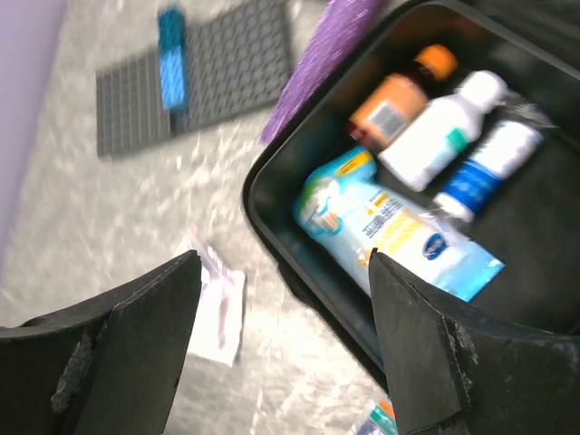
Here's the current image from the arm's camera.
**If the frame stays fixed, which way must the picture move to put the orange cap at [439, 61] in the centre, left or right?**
Left.

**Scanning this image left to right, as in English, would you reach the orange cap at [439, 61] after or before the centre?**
After.

